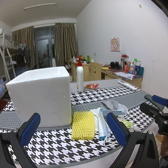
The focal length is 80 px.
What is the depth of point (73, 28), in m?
3.106
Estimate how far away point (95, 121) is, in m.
0.249
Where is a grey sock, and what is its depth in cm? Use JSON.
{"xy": [111, 104], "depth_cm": 29.2}
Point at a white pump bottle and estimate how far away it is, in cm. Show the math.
Pixel: (80, 78)
Edges: (80, 57), (80, 92)
Span in the image = 92 − 57 = 35 px
Physical span ≈ 19.7 cm
Distance = focal length × physical span / span in the image = 80 × 19.7 / 35 = 45.0 cm
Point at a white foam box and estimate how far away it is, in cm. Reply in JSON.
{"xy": [41, 95], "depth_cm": 18.1}
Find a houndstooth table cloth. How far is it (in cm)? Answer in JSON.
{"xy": [59, 140], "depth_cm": 18.7}
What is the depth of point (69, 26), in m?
3.034
